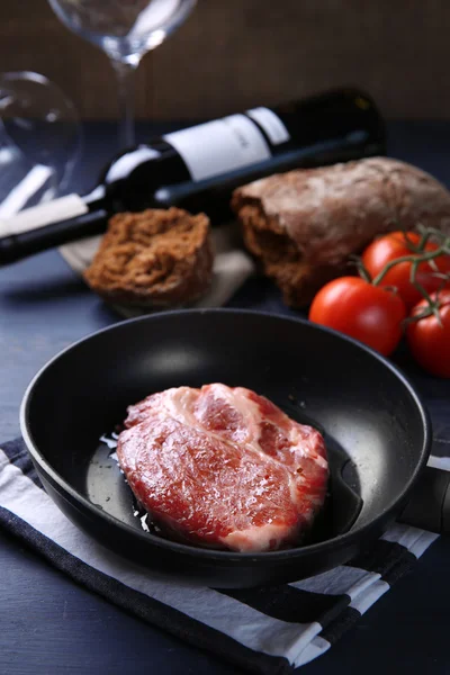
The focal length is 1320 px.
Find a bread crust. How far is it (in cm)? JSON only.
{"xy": [153, 259], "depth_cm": 103.9}
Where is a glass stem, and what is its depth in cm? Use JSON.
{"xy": [125, 101], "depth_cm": 123.1}
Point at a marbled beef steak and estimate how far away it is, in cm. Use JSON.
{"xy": [223, 467], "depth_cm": 81.0}
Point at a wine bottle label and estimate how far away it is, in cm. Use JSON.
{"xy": [219, 146], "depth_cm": 111.6}
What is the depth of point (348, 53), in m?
1.411
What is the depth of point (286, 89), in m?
1.435
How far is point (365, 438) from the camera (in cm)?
88.8
